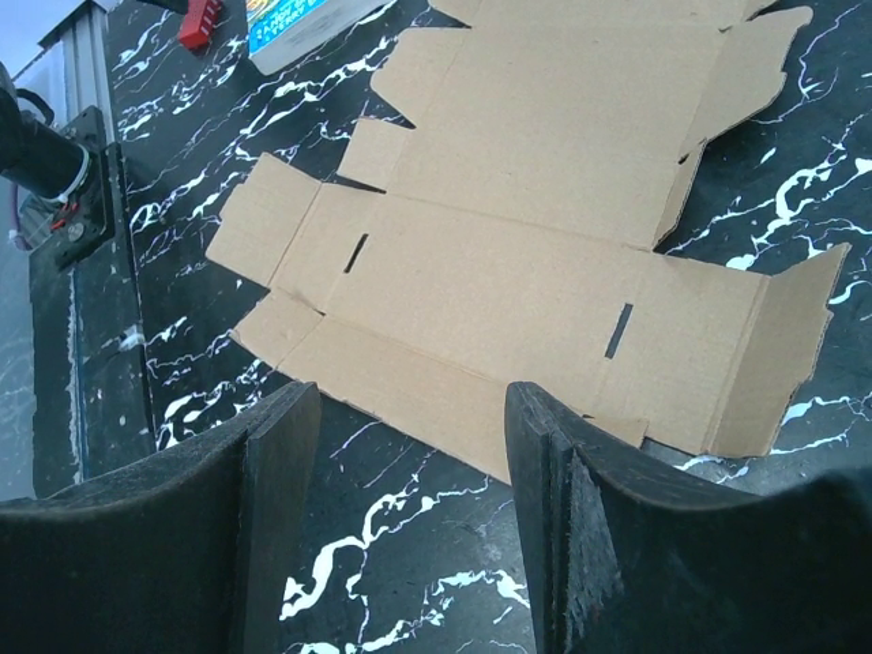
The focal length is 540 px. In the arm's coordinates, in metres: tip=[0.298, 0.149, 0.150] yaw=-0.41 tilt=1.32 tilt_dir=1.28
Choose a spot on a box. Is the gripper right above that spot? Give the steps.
Box: pixel (286, 27)
Spot straight below the gripper: (528, 467)
Error right in the picture ≈ -0.162 m
Error up in the picture ≈ 0.357 m
Picture right, in the arm's axes = (cos(yaw), sin(yaw)) = (cos(-0.41), sin(-0.41)) = (0.917, -0.399)
Picture up, in the arm's axes = (-sin(yaw), cos(yaw)) = (0.399, 0.917)
Move = error right × picture right + error up × picture up = -0.162 × (0.917, -0.399) + 0.357 × (0.399, 0.917) = (-0.006, 0.392) m
Goal = tip + move = (0.298, 0.149) + (-0.006, 0.392) = (0.292, 0.541) m
Length of the move = √((-0.006)² + 0.392²) = 0.392 m
Lined up (within 0.02 m)? 0.392 ≥ 0.02, so no
